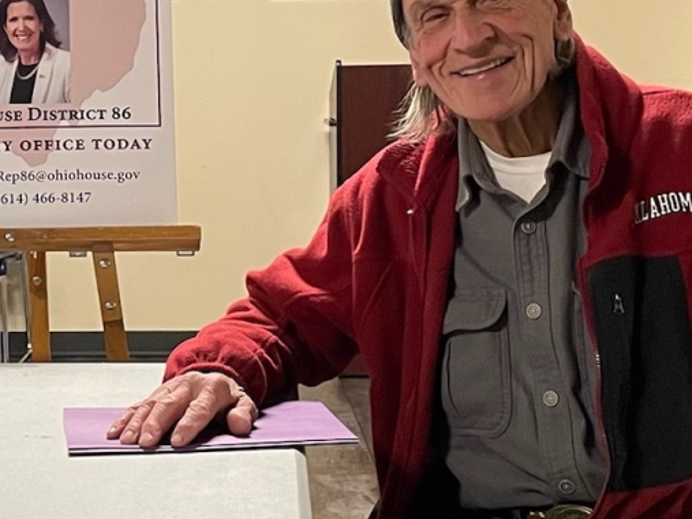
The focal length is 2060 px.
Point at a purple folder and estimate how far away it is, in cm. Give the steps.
Position in the image: (264, 429)
Edges: (64, 432), (348, 429)
Apparent size = sqrt((348 - 64)**2 + (432 - 429)**2) = 284 px
True size ~ 26.5 cm
Distance = focal length * true size / apparent size = 2060 * 26.5 / 284 = 192.2 cm
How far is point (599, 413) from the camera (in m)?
1.798
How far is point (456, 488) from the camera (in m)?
1.938
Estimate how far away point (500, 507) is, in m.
1.905
